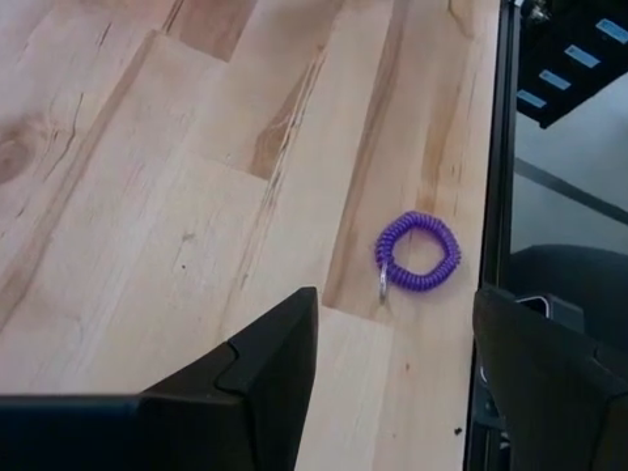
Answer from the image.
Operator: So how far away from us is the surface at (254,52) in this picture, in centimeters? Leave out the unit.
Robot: 26
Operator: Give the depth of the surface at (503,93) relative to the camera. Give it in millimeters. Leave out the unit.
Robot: 317
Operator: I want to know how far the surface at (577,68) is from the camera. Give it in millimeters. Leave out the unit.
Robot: 500
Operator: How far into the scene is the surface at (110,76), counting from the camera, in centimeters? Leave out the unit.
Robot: 23
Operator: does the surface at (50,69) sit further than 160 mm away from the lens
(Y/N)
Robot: Y
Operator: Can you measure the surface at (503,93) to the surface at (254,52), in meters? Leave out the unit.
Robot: 0.19
